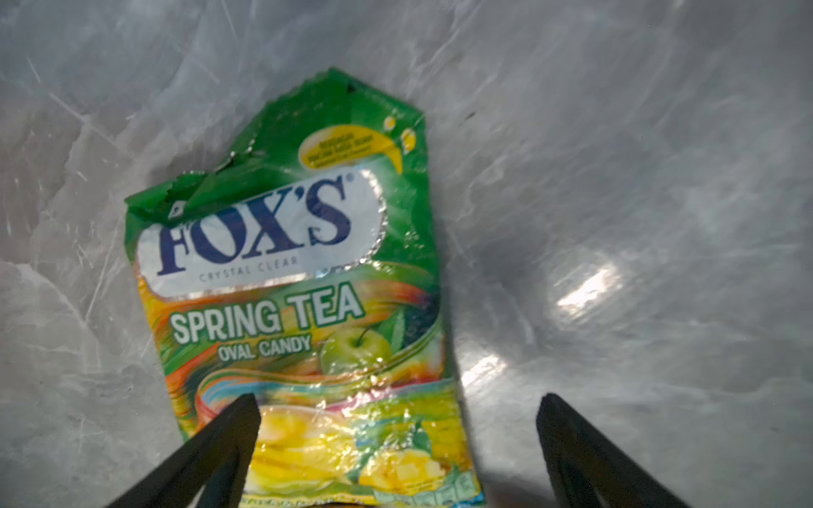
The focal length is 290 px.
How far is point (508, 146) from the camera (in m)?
0.099
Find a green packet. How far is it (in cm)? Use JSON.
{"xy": [283, 256], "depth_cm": 9.4}
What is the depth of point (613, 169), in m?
0.094
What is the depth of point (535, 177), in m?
0.099
